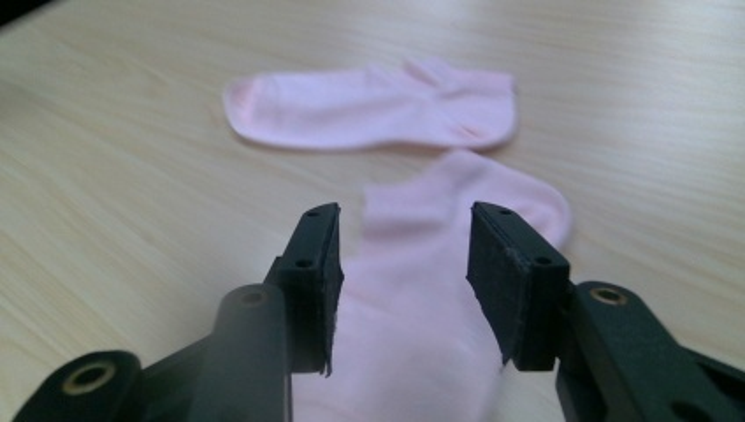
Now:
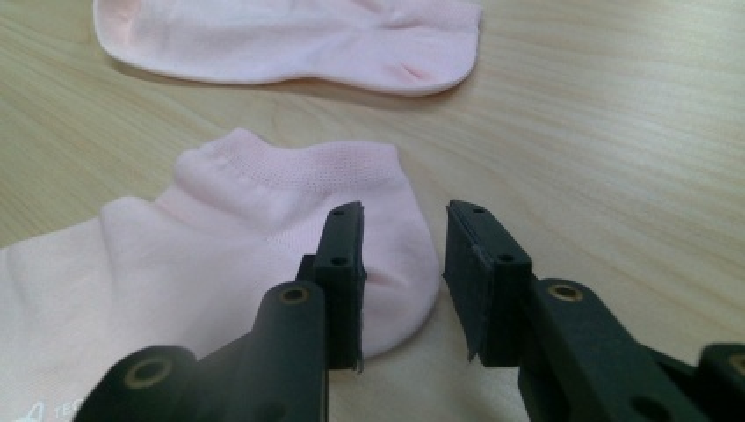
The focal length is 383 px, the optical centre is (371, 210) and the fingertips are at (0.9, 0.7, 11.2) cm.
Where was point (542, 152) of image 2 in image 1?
[576, 184]
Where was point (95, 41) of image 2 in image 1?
[225, 125]
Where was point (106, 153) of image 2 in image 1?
[253, 208]
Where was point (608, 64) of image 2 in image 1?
[618, 113]
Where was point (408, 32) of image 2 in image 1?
[460, 100]
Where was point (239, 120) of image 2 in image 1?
[346, 177]
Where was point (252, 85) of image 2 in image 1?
[352, 150]
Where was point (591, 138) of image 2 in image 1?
[612, 171]
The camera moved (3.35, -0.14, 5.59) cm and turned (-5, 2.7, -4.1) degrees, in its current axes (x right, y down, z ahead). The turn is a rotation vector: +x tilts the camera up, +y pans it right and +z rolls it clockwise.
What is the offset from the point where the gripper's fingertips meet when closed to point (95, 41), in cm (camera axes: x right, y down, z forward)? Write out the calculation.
Match in image 1: (225, 125)
Lens distortion: small
Corrected for the turn = (225, 125) rotated by (5, -2.7, 4.1) degrees = (208, 76)
Parallax in x = 208 - 95 = 113 px
Pixels from centre = 208 - 371 = -163 px
Depth = (focal length · move right - pixels from centre · move ahead) / parallax = (383 · 3.35 - (-163) · 5.59) / 113 = (1283.05 - (-911.17)) / 113 = 2194.22 / 113 = 19.4 cm
Right of the camera ≈ -14.1 cm
Down from the camera ≈ -8.7 cm
Offset = (right, down, depth) - fingertips = (-14.1, -8.7, 19.4) - (0.9, 0.7, 11.2) = (-15.0, -9.4, 8.2) cm
Is that point where the fingertips would close? no
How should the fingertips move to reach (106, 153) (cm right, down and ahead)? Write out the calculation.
Match in image 1: (253, 208)
Lens distortion: small
Corrected for the turn = (253, 208) rotated by (5, -2.7, 4.1) degrees = (234, 165)
Parallax in x = 234 - 106 = 128 px
Pixels from centre = 234 - 371 = -137 px
Depth = (focal length · move right - pixels from centre · move ahead) / parallax = (383 · 3.35 - (-137) · 5.59) / 128 = (1283.05 - (-765.83)) / 128 = 2048.88 / 128 = 16.0 cm
Right of the camera = (x - centre x) · depth / focal length = (106 - 371) · 16.0 / 383 = -11.1 cm
Down from the camera = (y - centre y) · depth / focal length = (153 - 210) · 16.0 / 383 = -2.4 cm
Offset = (right, down, depth) - fingertips = (-11.1, -2.4, 16.0) - (0.9, 0.7, 11.2) = (-12.0, -3.1, 4.8) cm
Is that point where the fingertips would close? no
